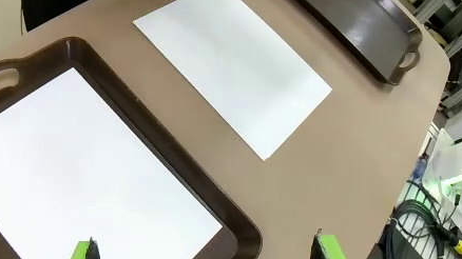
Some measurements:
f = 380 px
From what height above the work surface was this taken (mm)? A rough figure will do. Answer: 456
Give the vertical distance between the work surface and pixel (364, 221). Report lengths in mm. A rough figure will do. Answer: 0
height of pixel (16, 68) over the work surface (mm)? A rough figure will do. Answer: 21
